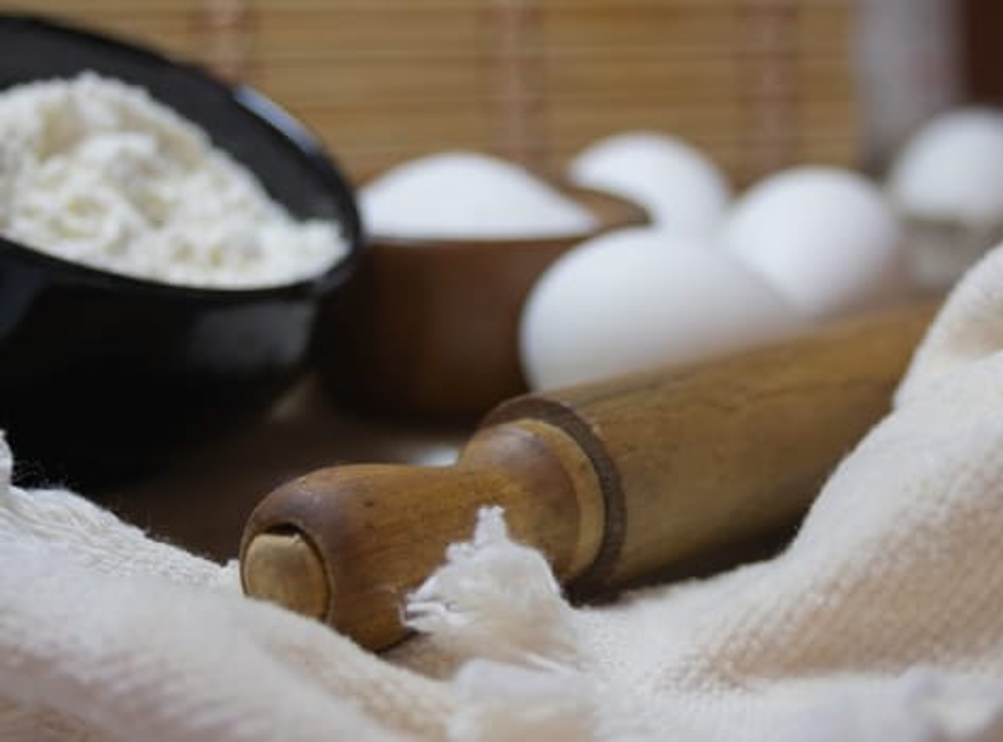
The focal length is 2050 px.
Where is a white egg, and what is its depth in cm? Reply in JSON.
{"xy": [643, 308], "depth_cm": 48.5}
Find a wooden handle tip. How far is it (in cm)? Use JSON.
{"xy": [287, 573], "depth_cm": 35.3}
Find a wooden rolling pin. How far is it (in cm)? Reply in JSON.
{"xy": [586, 480], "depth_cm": 39.0}
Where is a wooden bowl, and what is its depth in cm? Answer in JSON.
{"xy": [442, 319], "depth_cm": 51.4}
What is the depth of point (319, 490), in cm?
35.6
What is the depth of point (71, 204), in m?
0.449
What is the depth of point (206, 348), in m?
0.442
